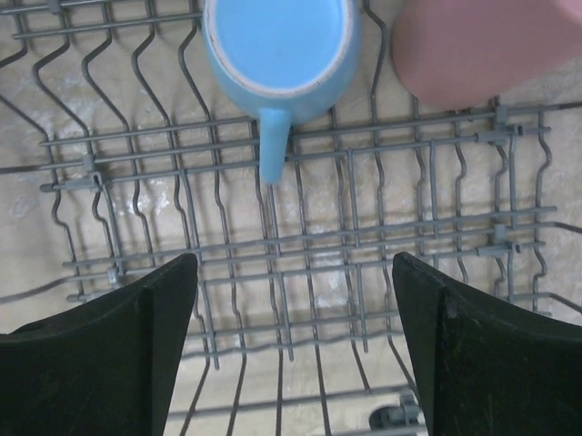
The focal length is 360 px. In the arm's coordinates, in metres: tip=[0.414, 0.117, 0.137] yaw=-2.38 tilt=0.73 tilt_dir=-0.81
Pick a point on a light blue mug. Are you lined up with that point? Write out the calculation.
Light blue mug: at (284, 56)
Spot straight below the gripper: (296, 218)
Offset right in the picture ≈ -0.003 m
Offset up in the picture ≈ 0.082 m
Picture right, in the arm's axes = (cos(yaw), sin(yaw)) = (cos(-2.38), sin(-2.38)) = (-0.724, -0.690)
Picture up, in the arm's axes = (-sin(yaw), cos(yaw)) = (0.690, -0.724)
Move = offset right × picture right + offset up × picture up = -0.003 × (-0.724, -0.690) + 0.082 × (0.690, -0.724) = (0.059, -0.057) m
Target = tip + move = (0.414, 0.117) + (0.059, -0.057) = (0.473, 0.060) m
Distance to move = √(0.059² + (-0.057)²) = 0.082 m
Lined up (within 0.02 m)? 0.082 ≥ 0.02, so no
